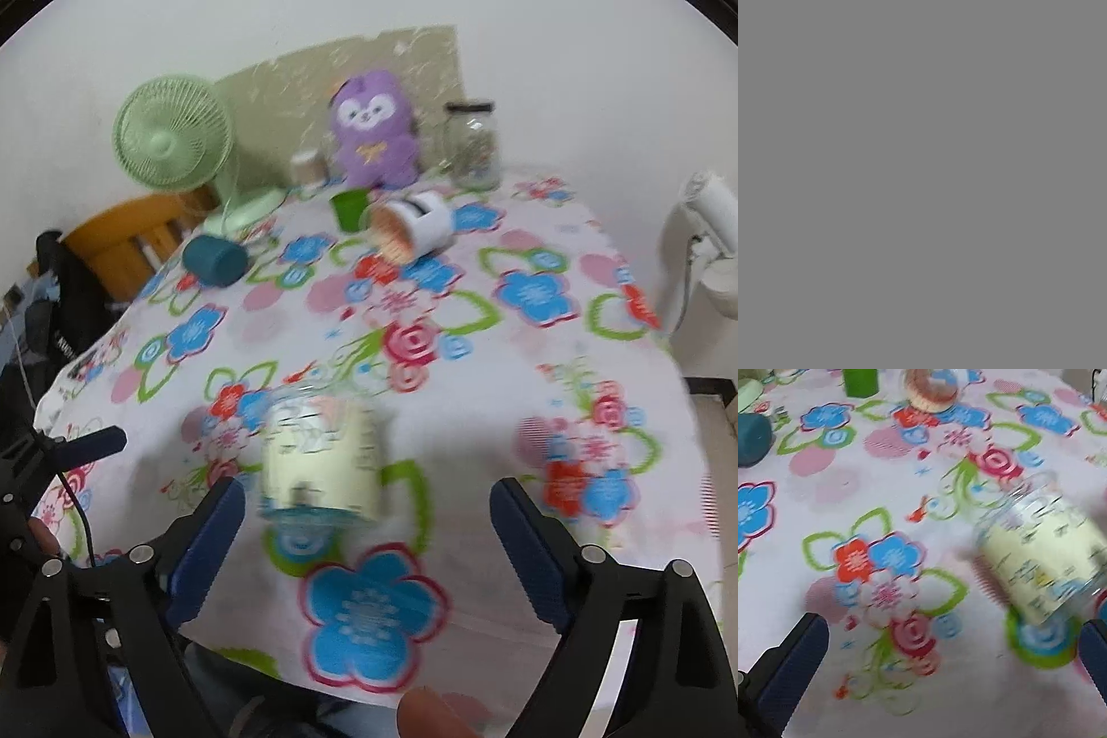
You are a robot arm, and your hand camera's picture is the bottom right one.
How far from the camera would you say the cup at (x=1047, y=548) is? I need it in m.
0.15 m
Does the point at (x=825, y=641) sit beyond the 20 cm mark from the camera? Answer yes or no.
no
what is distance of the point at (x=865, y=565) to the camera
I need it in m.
0.22 m
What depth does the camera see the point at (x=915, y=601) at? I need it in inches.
8 in
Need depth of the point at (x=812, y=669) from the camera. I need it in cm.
10 cm
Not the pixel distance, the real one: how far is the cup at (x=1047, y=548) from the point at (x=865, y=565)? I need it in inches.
5 in
